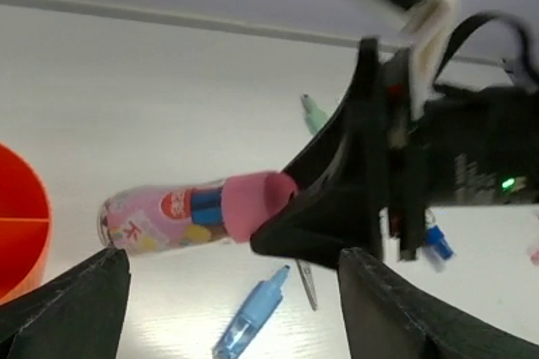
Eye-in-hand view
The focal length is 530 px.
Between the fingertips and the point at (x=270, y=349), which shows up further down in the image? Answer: The point at (x=270, y=349).
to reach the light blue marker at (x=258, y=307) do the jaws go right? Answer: Yep.
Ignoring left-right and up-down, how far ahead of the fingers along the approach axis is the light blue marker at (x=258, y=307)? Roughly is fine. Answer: Approx. 14 cm.
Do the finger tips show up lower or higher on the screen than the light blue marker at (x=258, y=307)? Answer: Higher.
